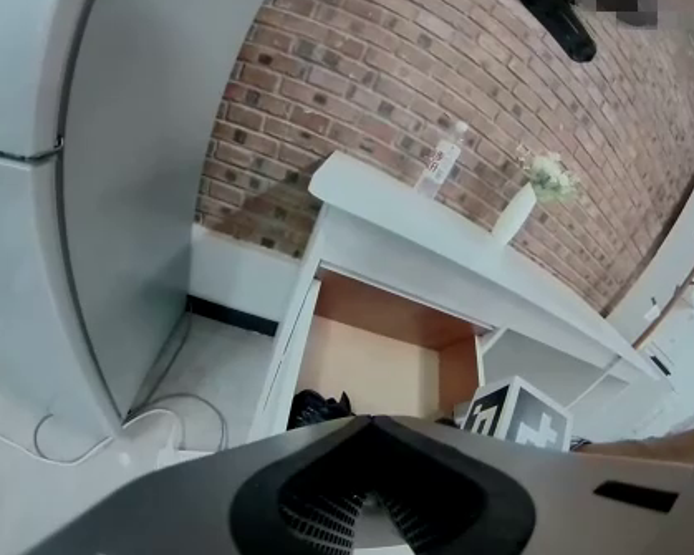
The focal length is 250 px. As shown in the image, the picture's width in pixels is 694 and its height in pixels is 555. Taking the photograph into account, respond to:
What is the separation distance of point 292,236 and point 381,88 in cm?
52.4

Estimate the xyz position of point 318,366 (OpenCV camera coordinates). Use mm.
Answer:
(-42, 130, 353)

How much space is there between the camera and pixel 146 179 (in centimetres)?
40.1

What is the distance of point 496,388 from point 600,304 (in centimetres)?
169.7

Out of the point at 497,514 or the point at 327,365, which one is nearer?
the point at 497,514

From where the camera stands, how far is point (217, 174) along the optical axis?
71.3cm

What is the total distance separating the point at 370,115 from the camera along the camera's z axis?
65.1cm

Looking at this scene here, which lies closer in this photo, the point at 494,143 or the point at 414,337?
the point at 414,337

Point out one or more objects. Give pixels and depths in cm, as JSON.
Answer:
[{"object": "drawer", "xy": [381, 355], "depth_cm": 40.3}]

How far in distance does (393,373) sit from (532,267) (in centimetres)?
61.7

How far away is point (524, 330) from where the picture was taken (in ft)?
1.148

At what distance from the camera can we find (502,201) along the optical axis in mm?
785

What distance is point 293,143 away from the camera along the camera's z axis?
0.682 metres

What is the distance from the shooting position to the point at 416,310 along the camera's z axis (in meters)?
0.340

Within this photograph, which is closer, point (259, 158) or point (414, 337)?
point (414, 337)

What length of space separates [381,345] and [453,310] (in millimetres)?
143

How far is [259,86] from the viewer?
595 millimetres

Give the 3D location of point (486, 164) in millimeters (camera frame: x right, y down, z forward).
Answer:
(450, -380, 723)
